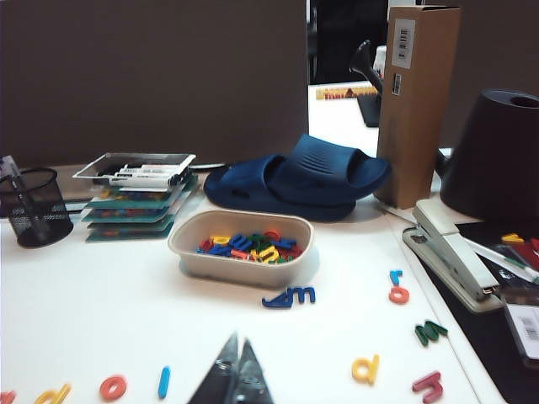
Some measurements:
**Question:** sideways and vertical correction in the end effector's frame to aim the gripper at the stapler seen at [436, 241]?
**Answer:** Move the gripper 8.1 in right and 8.5 in down.

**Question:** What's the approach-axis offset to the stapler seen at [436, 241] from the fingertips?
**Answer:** 12.9 in from the fingertips.

